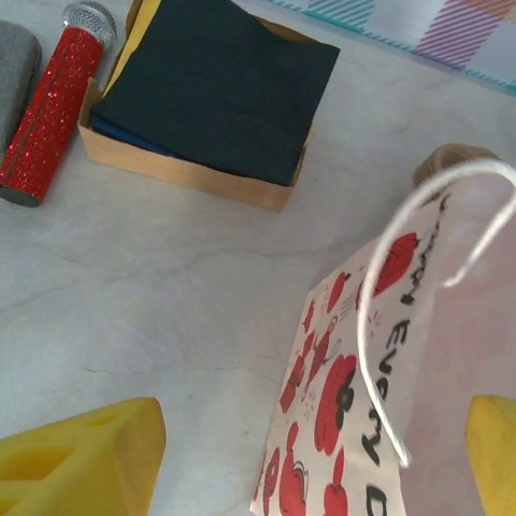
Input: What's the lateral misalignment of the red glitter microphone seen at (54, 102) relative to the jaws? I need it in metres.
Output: left: 0.242 m
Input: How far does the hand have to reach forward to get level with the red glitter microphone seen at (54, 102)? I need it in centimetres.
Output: 35.1 cm
